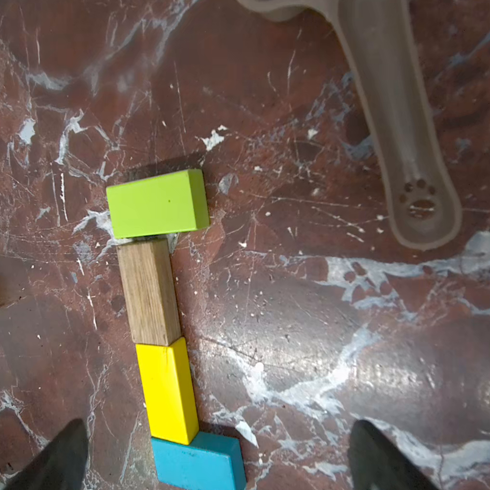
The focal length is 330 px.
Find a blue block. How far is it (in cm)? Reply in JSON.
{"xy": [203, 467], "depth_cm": 19.8}
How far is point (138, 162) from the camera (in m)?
0.201
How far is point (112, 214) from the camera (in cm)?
19.8
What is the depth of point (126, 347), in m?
0.234
